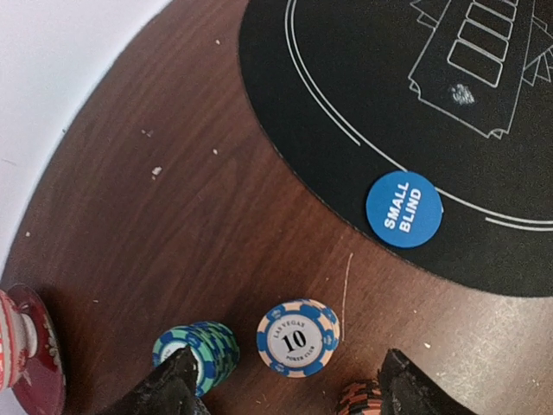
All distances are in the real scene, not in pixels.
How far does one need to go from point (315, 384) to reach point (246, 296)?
0.07 meters

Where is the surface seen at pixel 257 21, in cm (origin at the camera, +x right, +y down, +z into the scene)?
(-2.5, -18.7, 23.5)

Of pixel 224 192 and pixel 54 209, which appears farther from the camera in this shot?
pixel 54 209

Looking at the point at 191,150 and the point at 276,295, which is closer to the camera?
the point at 276,295

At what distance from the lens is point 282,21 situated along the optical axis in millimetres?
229

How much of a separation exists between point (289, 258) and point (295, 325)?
0.177 ft

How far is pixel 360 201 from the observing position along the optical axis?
0.18m

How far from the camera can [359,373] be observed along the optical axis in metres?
0.16

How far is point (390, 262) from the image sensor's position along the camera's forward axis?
0.558ft

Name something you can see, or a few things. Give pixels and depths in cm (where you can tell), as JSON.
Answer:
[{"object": "red bowl", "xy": [8, 346]}, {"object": "blue Small Blind button", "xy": [403, 209], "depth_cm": 16.9}]

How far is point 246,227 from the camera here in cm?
19.5

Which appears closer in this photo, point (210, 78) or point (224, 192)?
point (224, 192)

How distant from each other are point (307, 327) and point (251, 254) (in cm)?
6.9

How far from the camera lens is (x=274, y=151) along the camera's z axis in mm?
202

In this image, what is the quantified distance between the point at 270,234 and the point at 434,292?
0.11 m

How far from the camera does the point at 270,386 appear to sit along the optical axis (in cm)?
16.9

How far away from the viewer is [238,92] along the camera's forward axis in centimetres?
22.1

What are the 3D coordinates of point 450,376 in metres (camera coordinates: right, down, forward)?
(0.106, 0.102, 0.145)
